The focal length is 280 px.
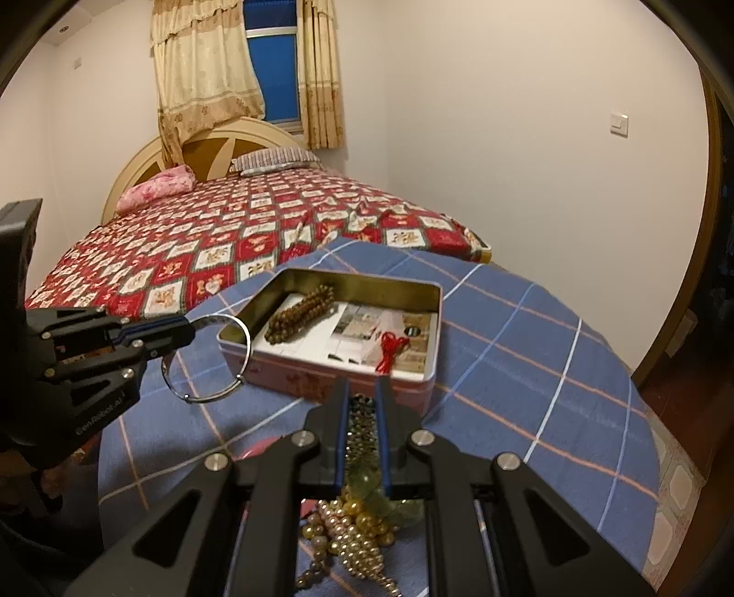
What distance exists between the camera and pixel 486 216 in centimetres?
145.9

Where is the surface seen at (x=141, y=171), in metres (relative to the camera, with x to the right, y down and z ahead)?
(-1.669, -1.089, 1.463)

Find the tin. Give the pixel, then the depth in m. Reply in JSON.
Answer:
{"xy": [321, 384], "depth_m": 0.220}

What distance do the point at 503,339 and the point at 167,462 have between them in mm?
358

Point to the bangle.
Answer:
[209,358]

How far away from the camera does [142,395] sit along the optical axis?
21.7 cm

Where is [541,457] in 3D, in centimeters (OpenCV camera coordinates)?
(14.7, 11.6, 16.9)

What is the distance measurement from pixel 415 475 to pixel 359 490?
0.305 feet

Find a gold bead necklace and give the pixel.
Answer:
(360, 436)

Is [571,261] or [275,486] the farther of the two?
[571,261]

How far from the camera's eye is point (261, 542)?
3.7 centimetres

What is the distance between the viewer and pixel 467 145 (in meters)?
1.373

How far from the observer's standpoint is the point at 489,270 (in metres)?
0.402

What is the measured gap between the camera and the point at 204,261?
0.477 metres

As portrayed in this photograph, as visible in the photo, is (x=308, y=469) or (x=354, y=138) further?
(x=354, y=138)

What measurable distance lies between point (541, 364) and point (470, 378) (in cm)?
8.7

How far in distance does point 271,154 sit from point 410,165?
1.072 meters

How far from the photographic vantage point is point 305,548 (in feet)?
0.432

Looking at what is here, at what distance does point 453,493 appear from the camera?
5.0 centimetres

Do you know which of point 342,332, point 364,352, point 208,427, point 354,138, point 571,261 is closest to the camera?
point 208,427
